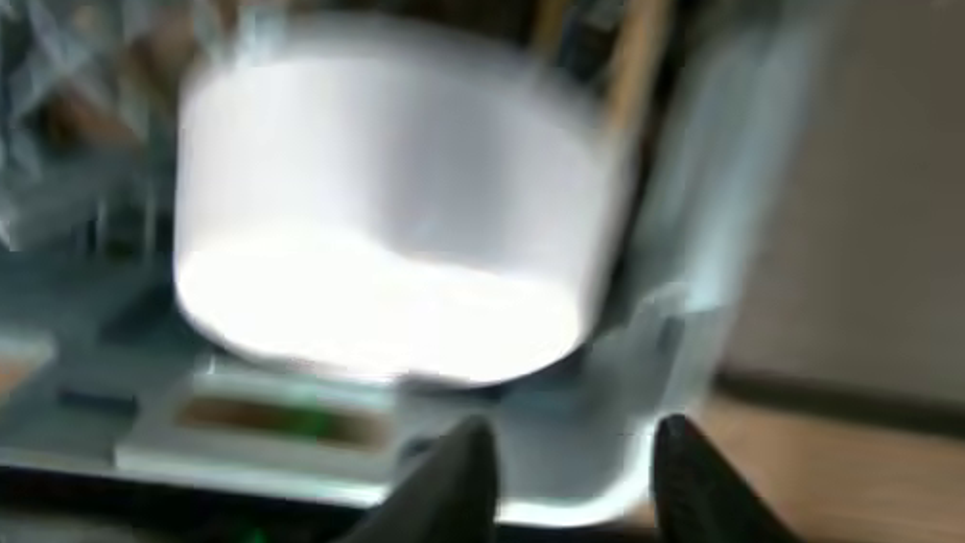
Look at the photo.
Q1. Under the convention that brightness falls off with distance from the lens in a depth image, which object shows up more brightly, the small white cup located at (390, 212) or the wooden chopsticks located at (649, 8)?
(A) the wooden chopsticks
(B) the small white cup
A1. B

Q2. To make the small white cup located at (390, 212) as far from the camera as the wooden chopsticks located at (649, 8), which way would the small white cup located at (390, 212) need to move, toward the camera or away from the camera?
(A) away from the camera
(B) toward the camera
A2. A

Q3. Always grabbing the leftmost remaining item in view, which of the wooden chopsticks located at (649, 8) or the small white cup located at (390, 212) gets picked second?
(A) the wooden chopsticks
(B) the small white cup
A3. A

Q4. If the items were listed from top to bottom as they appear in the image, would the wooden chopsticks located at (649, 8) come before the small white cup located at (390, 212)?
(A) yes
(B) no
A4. A

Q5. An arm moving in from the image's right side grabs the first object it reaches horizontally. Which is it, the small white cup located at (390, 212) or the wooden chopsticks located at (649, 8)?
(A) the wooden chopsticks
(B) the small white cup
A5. A

